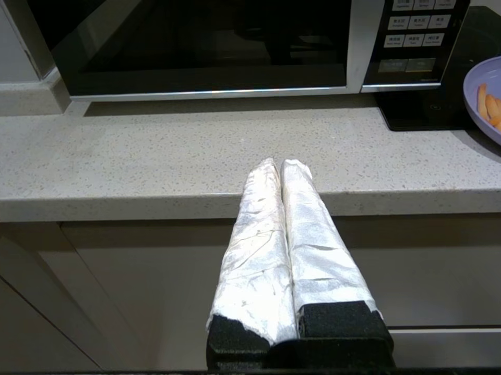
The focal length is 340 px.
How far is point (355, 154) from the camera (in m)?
0.393
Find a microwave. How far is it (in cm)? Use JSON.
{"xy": [142, 50], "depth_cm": 40.7}
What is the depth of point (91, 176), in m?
0.383
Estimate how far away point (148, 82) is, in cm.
43.5
